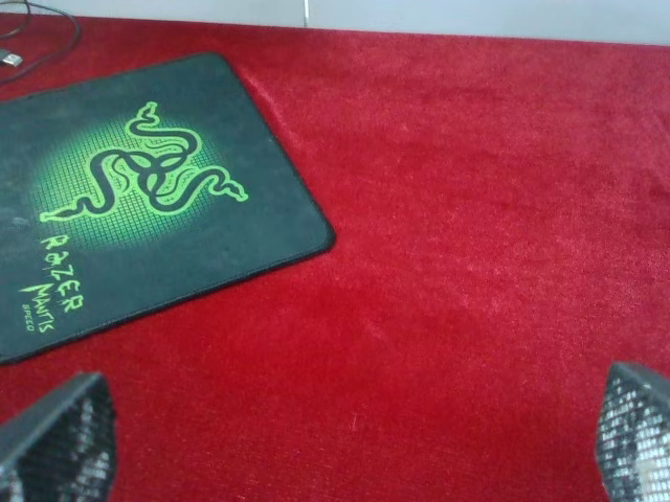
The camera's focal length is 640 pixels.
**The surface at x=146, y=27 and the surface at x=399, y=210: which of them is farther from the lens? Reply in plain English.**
The more distant is the surface at x=146, y=27.

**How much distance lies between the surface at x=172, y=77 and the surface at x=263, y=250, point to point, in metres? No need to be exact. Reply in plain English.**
I'd say 0.23 m.

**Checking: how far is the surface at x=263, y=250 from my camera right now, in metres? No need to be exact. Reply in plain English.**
Close to 0.47 m.

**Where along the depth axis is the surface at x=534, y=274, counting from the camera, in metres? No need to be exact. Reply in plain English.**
0.46 m from the camera.

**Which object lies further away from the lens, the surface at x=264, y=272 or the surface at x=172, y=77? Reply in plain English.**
The more distant is the surface at x=172, y=77.

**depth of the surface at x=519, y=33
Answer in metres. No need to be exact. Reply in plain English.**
Estimated at 0.64 m.

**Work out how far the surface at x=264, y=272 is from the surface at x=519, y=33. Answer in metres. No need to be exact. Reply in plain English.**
Close to 0.38 m.

